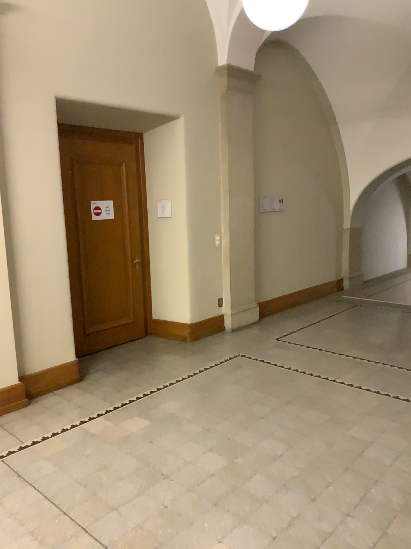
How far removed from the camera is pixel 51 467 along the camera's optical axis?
2.96 m

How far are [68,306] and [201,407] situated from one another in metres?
1.62

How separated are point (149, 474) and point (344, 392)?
192 centimetres

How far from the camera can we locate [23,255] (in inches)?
155

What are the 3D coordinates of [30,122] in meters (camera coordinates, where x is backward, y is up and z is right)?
(-3.87, 1.24, -1.49)

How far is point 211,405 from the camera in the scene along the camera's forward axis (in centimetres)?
380

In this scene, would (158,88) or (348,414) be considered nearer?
(348,414)

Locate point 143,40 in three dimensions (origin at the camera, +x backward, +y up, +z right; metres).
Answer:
(-4.73, 2.37, -0.64)

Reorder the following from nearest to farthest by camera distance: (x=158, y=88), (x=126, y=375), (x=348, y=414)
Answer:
1. (x=348, y=414)
2. (x=126, y=375)
3. (x=158, y=88)

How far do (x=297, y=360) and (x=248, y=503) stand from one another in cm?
236

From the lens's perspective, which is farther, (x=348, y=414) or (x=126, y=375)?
(x=126, y=375)

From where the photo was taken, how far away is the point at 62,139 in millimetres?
4699

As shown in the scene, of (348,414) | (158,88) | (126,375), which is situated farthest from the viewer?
(158,88)

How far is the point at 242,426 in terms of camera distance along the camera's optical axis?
3.42 metres

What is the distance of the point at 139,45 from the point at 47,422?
3728 mm

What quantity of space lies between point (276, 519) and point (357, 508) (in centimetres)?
47

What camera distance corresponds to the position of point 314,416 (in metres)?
3.55

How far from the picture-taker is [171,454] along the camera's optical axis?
308cm

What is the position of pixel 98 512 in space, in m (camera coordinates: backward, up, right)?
(-2.52, -1.35, -0.59)

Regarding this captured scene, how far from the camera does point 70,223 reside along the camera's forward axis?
4852 mm

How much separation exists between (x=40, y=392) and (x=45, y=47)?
9.92 feet

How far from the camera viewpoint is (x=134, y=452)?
3.11m
